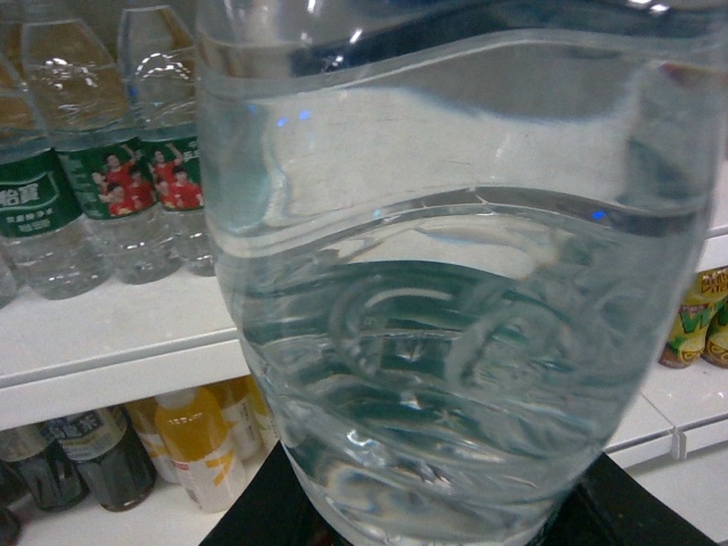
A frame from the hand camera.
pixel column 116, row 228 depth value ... 362 mm
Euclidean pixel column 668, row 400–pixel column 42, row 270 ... 745 mm
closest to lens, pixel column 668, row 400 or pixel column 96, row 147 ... Pixel column 96, row 147
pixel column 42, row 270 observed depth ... 370 mm
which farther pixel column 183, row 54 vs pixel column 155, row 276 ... Pixel column 155, row 276
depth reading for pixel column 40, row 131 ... 325 mm
